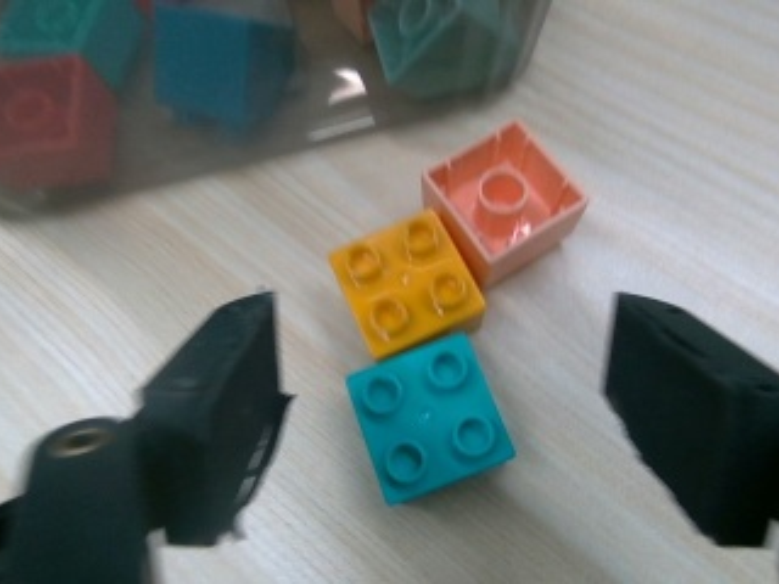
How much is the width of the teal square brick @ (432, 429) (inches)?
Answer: 1.2 inches.
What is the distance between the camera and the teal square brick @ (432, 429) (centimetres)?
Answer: 12.3 centimetres.
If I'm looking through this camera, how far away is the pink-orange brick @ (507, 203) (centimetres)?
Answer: 14.4 centimetres.
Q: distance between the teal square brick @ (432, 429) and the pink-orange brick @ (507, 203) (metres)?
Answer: 0.064 metres.
